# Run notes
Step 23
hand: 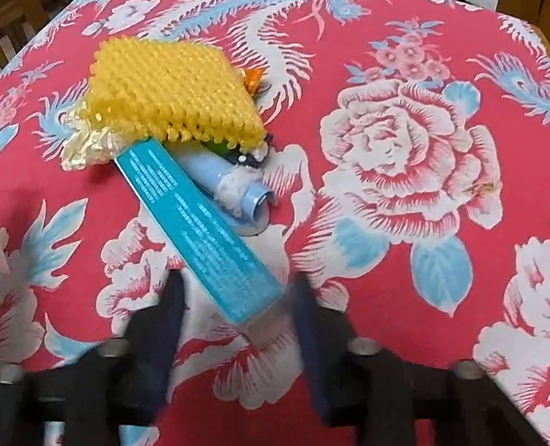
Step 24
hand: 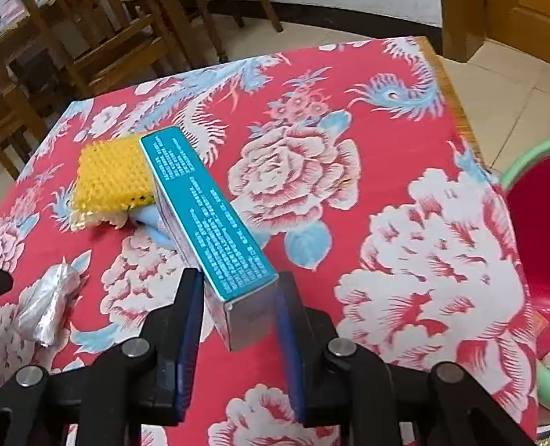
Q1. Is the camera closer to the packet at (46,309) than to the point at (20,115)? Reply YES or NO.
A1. YES.

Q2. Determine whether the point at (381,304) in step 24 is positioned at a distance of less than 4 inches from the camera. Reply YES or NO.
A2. NO.

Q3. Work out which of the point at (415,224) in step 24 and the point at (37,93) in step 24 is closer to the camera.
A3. The point at (415,224) in step 24.

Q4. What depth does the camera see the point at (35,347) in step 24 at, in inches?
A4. 9.5 inches.

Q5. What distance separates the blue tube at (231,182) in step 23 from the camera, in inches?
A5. 6.1 inches.

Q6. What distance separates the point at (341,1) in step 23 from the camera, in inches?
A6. 10.9 inches.

